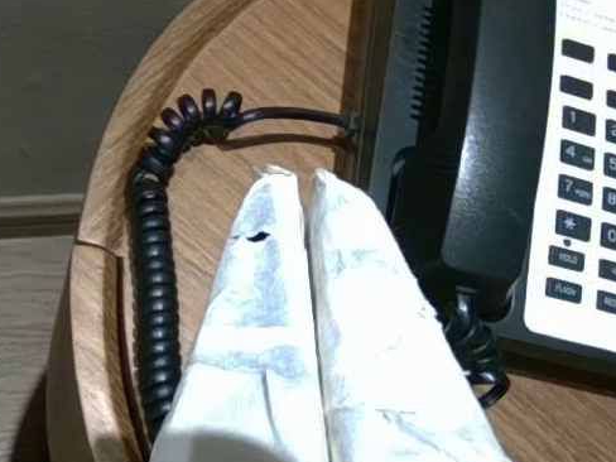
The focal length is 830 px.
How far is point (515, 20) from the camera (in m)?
0.302
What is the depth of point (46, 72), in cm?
63.7
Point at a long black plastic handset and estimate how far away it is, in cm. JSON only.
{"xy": [467, 176], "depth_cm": 28.7}
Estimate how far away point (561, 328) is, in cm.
31.6
